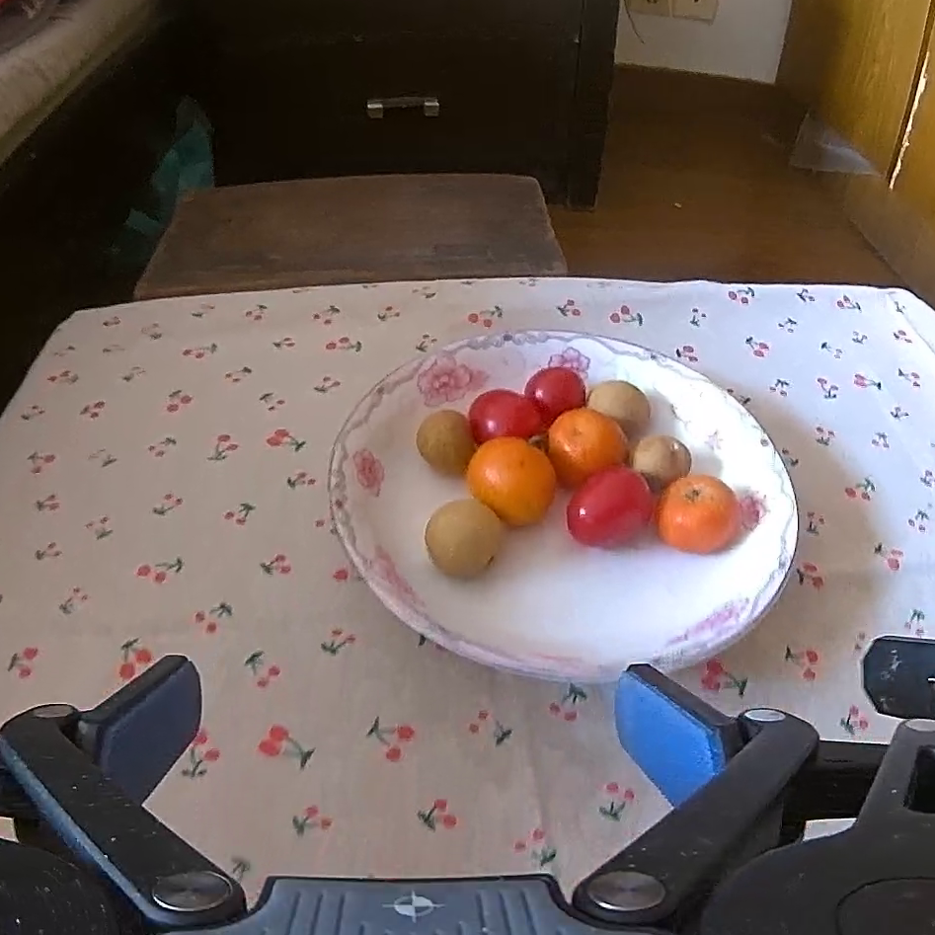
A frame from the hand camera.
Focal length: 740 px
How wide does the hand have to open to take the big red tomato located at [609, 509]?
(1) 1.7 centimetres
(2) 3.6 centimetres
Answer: (2)
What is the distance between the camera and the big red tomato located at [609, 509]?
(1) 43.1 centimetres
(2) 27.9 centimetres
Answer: (2)
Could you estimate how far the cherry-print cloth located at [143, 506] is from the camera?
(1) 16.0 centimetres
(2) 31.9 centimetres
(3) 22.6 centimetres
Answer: (2)
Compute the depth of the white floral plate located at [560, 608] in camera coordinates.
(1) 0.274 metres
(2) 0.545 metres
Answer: (1)
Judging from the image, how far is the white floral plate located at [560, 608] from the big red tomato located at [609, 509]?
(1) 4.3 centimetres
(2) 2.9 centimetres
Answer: (1)
